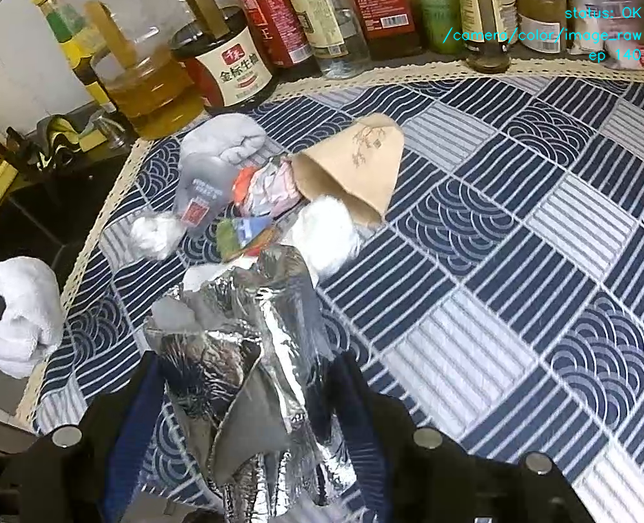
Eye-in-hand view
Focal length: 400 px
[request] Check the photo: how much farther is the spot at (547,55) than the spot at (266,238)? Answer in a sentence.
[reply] The gap is 5.3 cm.
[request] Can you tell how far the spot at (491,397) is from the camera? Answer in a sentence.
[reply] It's about 21.5 cm away.
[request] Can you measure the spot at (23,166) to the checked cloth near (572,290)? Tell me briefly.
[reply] Estimated: 86.6 cm.
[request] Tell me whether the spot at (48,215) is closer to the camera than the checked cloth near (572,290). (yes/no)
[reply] No.
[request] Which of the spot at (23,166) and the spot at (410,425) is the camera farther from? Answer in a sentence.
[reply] The spot at (23,166) is further.
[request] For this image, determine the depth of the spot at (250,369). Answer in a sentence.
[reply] The camera is 9.4 cm from the spot at (250,369).
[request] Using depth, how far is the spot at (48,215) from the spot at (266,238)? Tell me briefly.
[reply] Roughly 62.9 cm in a straight line.
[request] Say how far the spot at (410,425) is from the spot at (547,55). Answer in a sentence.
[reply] It comes to 46.6 cm.
